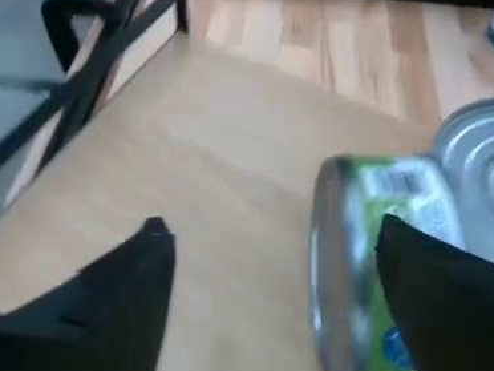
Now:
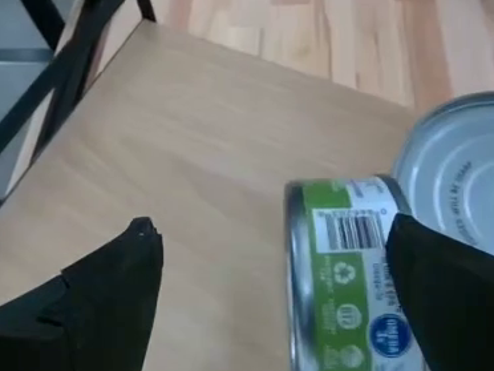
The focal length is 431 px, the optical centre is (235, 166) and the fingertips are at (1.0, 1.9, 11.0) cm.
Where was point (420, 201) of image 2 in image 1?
[453, 181]
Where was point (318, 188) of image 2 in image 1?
[368, 158]
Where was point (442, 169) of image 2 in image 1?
[472, 157]
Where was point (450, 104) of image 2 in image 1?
[474, 106]
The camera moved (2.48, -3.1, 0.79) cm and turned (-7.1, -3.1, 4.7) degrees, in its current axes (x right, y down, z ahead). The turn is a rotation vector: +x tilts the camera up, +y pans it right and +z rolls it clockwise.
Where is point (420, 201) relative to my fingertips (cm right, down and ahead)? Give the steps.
Match in image 1: (453, 181)
Lens distortion: small
With the camera's turn undone = (453, 181) rotated by (7.1, 3.1, -4.7) degrees = (483, 108)
Parallax in y = 108 − 201 = -93 px
Pixels from centre = 108 − 166 = -58 px
Depth = (focal length × move down − pixels from centre × move ahead) / parallax = (431 × (-3.1) − (-58) × 0.79) / (-93) = (-1336.1 − (-45.82)) / (-93) = -1290.28 / (-93) = 13.9 cm
Right of the camera = (x − centre x) × depth / focal length = (420 − 235) × 13.9 / 431 = 6.0 cm
Down from the camera = (y − centre y) × depth / focal length = (201 − 166) × 13.9 / 431 = 1.1 cm
From the fingertips = (right, down, depth) − fingertips = (6.0, 1.1, 13.9) − (1.0, 1.9, 11.0) = (5.0, -0.8, 2.9) cm
Between the fingers? no
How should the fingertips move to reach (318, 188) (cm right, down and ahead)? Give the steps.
Match in image 1: (368, 158)
Lens distortion: small
With the camera's turn undone = (368, 158) rotated by (7.1, 3.1, -4.7) degrees = (392, 91)
Parallax in y = 91 − 188 = -97 px
Pixels from centre = 91 − 166 = -75 px
Depth = (focal length × move down − pixels from centre × move ahead) / parallax = (431 × (-3.1) − (-75) × 0.79) / (-97) = (-1336.1 − (-59.25)) / (-97) = -1276.85 / (-97) = 13.2 cm
Right of the camera = (x − centre x) × depth / focal length = (318 − 235) × 13.2 / 431 = 2.5 cm
Down from the camera = (y − centre y) × depth / focal length = (188 − 166) × 13.2 / 431 = 0.7 cm
From the fingertips = (right, down, depth) − fingertips = (2.5, 0.7, 13.2) − (1.0, 1.9, 11.0) = (1.5, -1.2, 2.2) cm
Between the fingers? no
